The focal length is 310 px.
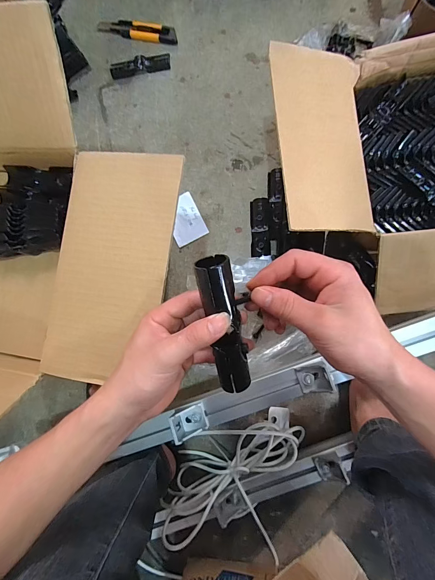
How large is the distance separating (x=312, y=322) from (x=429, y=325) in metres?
0.271

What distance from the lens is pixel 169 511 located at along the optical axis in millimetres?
535

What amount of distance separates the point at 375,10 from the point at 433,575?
2.781 ft

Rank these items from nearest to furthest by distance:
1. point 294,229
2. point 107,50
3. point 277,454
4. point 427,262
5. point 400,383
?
1. point 400,383
2. point 294,229
3. point 427,262
4. point 277,454
5. point 107,50

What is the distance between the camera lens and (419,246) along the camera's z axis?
1.408 feet

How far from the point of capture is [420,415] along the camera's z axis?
0.794 feet

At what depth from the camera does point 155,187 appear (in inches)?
13.57

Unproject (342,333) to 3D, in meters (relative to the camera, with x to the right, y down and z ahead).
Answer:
(0.094, 0.033, 0.232)

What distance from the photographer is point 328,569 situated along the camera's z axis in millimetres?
435

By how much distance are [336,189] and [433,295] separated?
22.2cm

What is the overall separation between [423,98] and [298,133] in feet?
0.813

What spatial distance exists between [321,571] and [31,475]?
432 millimetres

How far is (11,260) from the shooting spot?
17.30 inches

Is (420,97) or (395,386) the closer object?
(395,386)

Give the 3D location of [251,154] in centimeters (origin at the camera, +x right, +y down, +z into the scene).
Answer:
(6.8, -27.0, 61.3)

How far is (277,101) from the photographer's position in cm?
41.2

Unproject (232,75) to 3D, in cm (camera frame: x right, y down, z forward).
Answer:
(3.2, -44.1, 63.3)

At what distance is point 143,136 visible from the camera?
65.4 centimetres

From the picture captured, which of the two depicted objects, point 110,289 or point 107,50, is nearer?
point 110,289

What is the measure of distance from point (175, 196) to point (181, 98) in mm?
432

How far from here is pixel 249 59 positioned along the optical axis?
62.6 cm

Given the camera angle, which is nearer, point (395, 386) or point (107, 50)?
point (395, 386)

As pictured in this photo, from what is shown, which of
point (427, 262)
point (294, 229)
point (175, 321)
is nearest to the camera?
point (175, 321)
